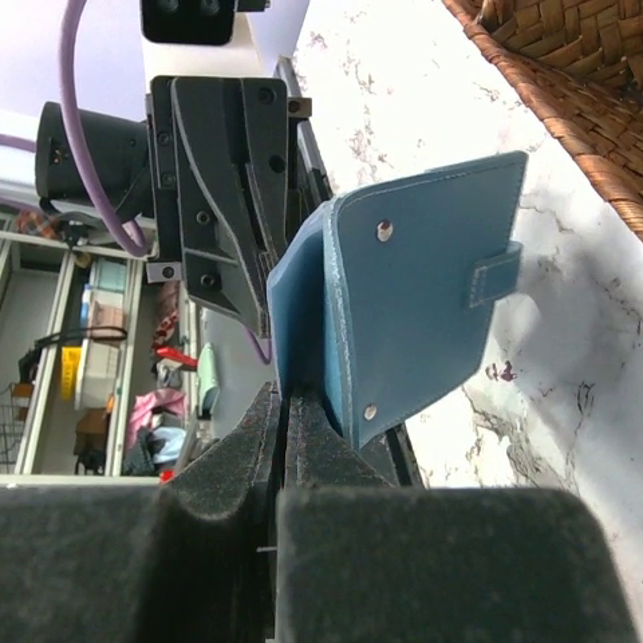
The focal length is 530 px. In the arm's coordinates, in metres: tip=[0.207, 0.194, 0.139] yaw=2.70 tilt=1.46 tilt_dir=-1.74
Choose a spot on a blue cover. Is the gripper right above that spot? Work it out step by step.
Blue cover: pixel (397, 308)
Where the gripper would land: (617, 426)
Error right in the image ≈ 0.012 m, after correcting for the viewing angle (in raw pixels, the point is left of the landing spot)
Error up in the image ≈ 0.026 m
Image right, in the arm's axes = (cos(yaw), sin(yaw)) = (cos(2.70), sin(2.70)) = (-0.904, 0.427)
Image up, in the arm's axes = (-sin(yaw), cos(yaw)) = (-0.427, -0.904)
Move = error right * image right + error up * image up = 0.012 * (-0.904, 0.427) + 0.026 * (-0.427, -0.904) = (-0.022, -0.018) m
Goal = tip + move = (0.207, 0.194) + (-0.022, -0.018) = (0.185, 0.176) m
Distance to move = sqrt((-0.022)^2 + (-0.018)^2) = 0.028 m
Lined up (within 0.02 m)? 0.028 >= 0.02, so no
